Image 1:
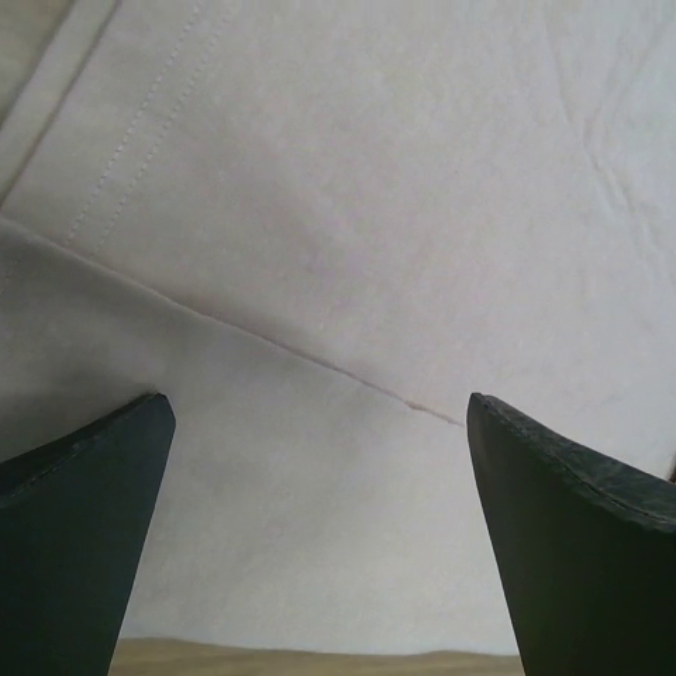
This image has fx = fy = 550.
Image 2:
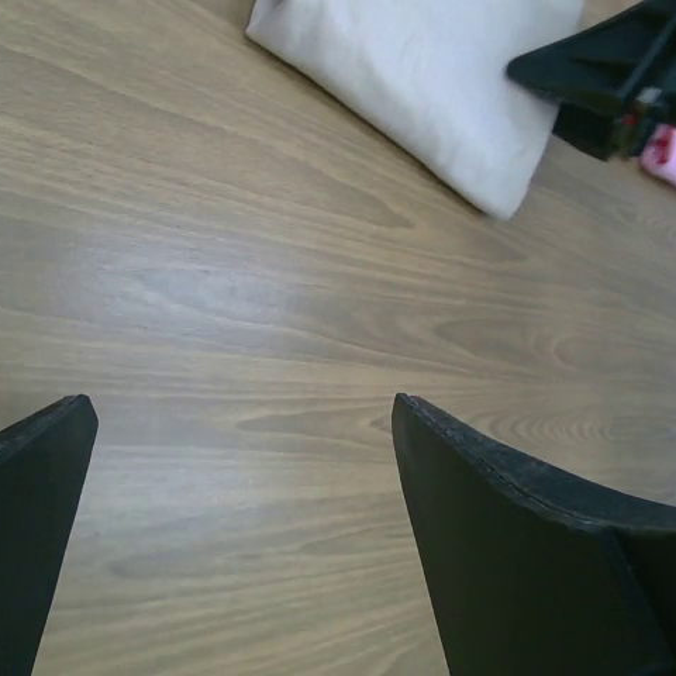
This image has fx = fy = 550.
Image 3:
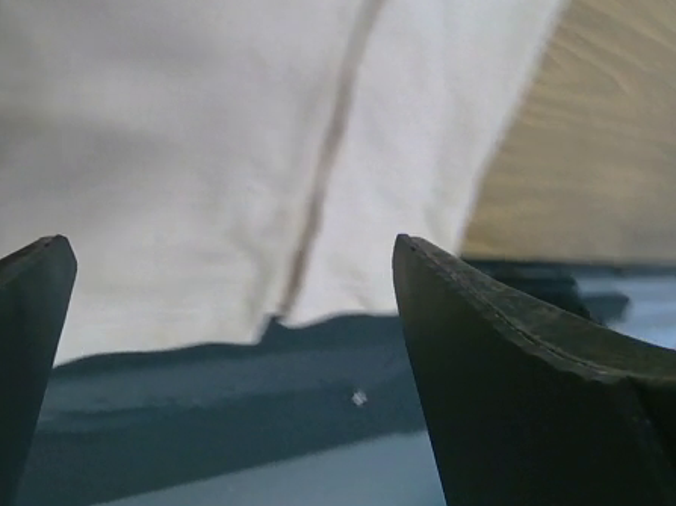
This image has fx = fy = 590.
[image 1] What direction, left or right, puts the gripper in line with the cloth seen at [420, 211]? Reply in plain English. Right for the cloth seen at [420, 211].
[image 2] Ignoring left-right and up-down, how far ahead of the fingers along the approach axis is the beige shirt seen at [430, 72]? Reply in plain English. Estimated 9.7in.
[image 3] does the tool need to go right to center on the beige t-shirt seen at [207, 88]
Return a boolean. false
